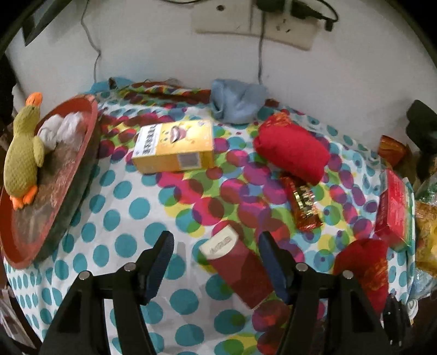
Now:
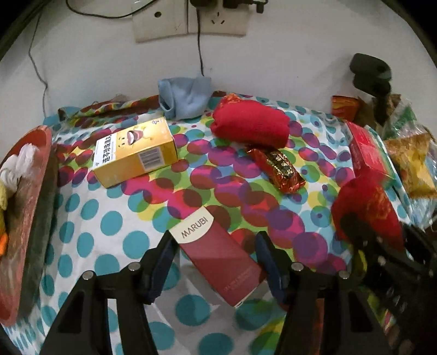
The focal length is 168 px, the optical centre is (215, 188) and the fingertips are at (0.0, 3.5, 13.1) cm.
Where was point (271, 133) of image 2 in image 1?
[307, 167]
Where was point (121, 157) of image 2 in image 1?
[161, 154]
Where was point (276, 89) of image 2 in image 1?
[329, 113]
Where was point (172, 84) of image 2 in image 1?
[225, 87]
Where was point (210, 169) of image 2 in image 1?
[240, 185]
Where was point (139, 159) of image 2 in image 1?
[177, 158]
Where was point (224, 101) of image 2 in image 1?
[271, 120]
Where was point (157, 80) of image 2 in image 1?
[211, 78]
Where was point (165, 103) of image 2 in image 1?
[215, 104]
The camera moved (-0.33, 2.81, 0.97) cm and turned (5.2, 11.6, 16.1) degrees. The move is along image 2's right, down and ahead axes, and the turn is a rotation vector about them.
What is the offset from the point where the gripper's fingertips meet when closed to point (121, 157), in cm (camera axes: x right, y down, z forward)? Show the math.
In image 1: (161, 154)
Lens distortion: significant, but it mostly cancels in the depth
Without the rotation = (161, 154) rotated by (-5.2, -11.6, -16.1) degrees = (115, 190)
Disparity in y = 190 − 157 = 33 px
Pixels from centre = 190 − 188 = 2 px
Depth = (focal length × move down − pixels from centre × move ahead) / disparity = (168 × 2.81 − 2 × 0.97) / 33 = (472.08 − 1.94) / 33 = 470.14 / 33 = 14.2 cm
Right of the camera ≈ -9.0 cm
Down from the camera ≈ -3.0 cm
Offset = (right, down, depth) − fingertips = (-9.0, -3.0, 14.2) − (0.0, 3.5, 13.1) = (-9.0, -6.5, 1.1) cm
Between the fingers? no
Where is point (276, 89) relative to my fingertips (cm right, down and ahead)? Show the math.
In image 1: (329, 113)
Lens distortion: too large to triangulate
Depth by eye ≈ 24.2 cm
Right of the camera ≈ 10.6 cm
Down from the camera ≈ -17.3 cm
Offset = (right, down, depth) − fingertips = (10.6, -17.3, 24.2) − (0.0, 3.5, 13.1) = (10.6, -20.8, 11.1) cm
Between the fingers? no
